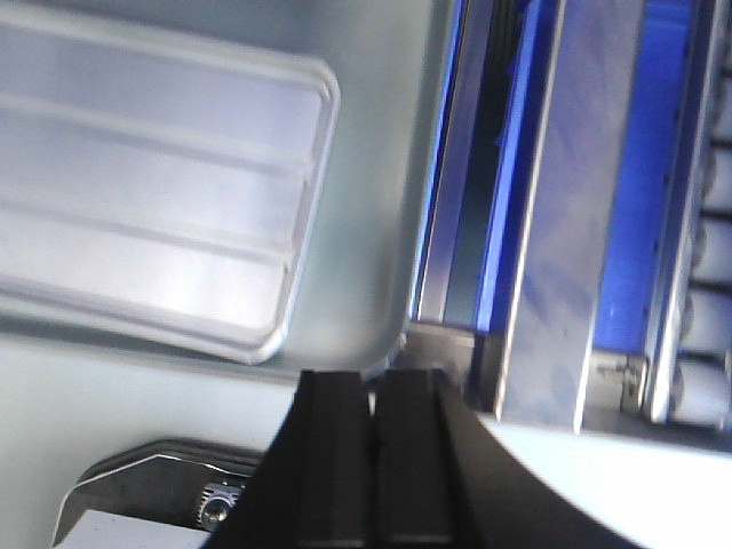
**Question:** From the camera, how far is the point at x=141, y=182 in millimeters?
**Answer:** 270 mm

**Question:** From the camera's point of view, is the point at x=284, y=80 more than 120 mm away? Yes or no?
**Answer:** Yes

**Question:** what's the real distance the point at x=291, y=204 to the silver tray at x=149, y=195
Use millimeters.
**Answer:** 67 mm

**Question:** If I'm looking through this camera, how far away is the silver tray at x=149, y=195 in millimeters?
**Answer:** 270 mm

**Question:** From the camera, how far is the point at x=381, y=157 in millimeters?
**Answer:** 267 mm

